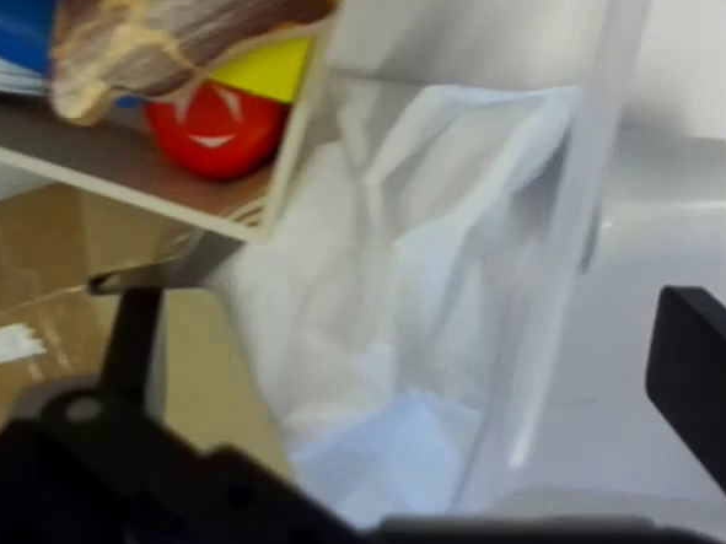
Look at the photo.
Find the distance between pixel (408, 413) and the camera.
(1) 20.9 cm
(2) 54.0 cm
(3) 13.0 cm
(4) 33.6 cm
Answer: 4
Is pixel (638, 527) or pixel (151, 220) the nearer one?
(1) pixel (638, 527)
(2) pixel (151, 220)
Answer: 1
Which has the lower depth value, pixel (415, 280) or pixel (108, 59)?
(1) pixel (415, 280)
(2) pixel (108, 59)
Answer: 2
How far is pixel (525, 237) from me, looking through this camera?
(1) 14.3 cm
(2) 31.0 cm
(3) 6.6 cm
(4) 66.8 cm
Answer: 2
